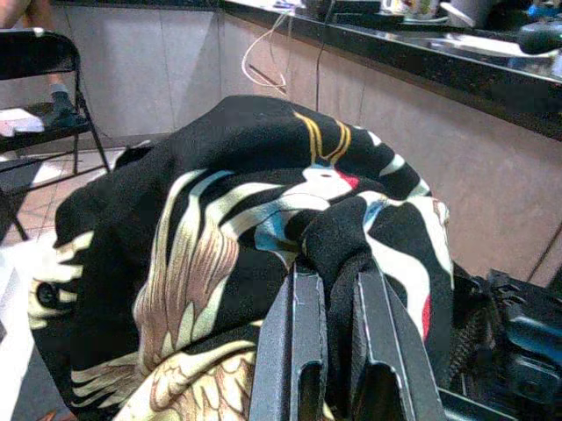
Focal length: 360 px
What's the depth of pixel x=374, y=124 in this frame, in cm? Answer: That's 80.8 cm.
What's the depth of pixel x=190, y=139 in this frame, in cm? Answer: That's 11.9 cm.
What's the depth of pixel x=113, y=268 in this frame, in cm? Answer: That's 13.0 cm.
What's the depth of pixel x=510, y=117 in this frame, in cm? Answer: That's 50.8 cm.
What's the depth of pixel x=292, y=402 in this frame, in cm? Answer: That's 6.2 cm.
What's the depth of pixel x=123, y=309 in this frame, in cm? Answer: That's 13.6 cm.
